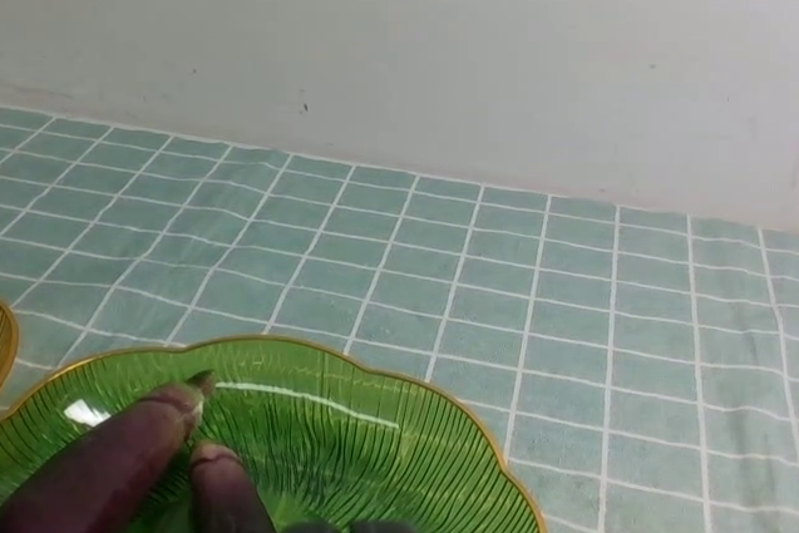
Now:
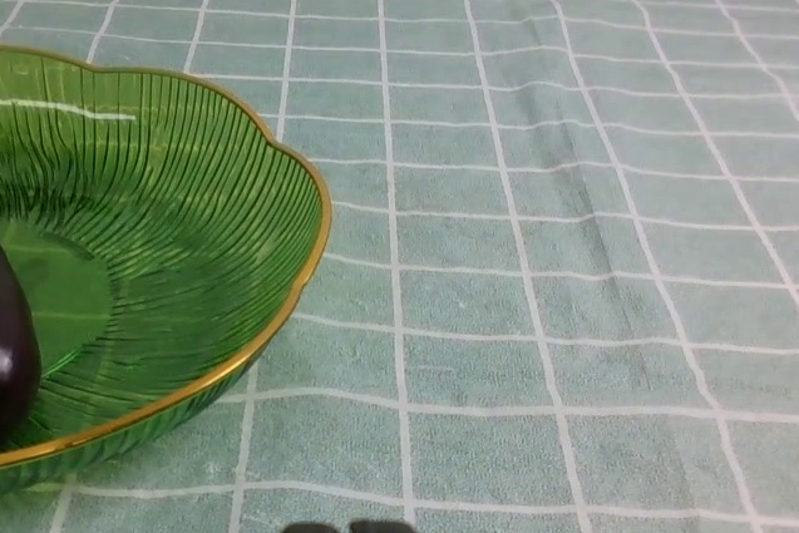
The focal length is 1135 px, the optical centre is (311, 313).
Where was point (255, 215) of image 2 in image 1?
[484, 528]
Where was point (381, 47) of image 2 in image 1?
[609, 343]
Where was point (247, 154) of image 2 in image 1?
[483, 479]
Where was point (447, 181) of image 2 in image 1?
[653, 507]
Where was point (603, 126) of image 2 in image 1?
out of view
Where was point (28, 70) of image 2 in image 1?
[312, 366]
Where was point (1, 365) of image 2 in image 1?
out of view
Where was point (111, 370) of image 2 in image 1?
out of view
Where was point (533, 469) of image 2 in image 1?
out of view
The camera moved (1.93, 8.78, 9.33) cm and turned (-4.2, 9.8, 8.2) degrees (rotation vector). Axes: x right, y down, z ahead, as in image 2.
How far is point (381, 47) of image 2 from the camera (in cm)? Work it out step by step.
In image 1: (609, 343)
Lens distortion: small
Without the rotation = (609, 343) rotated by (4.2, -9.8, -8.2) degrees = (405, 232)
Disparity in y = 232 - 47 = 185 px
Pixels from centre = 232 - 313 = -81 px
Depth = (focal length · move down - pixels from centre · move ahead) / disparity = (1135 · 8.78 - (-81) · 9.33) / 185 = (9965.3 - (-755.73)) / 185 = 10721.03 / 185 = 58.0 cm
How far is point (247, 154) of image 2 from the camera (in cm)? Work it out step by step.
In image 1: (483, 479)
Lens distortion: small
Without the rotation = (483, 479) rotated by (4.2, -9.8, -8.2) degrees = (303, 381)
Disparity in y = 381 - 154 = 227 px
Pixels from centre = 381 - 313 = 68 px
Depth = (focal length · move down - pixels from centre · move ahead) / disparity = (1135 · 8.78 - 68 · 9.33) / 227 = (9965.3 - 634.44) / 227 = 9330.86 / 227 = 41.1 cm
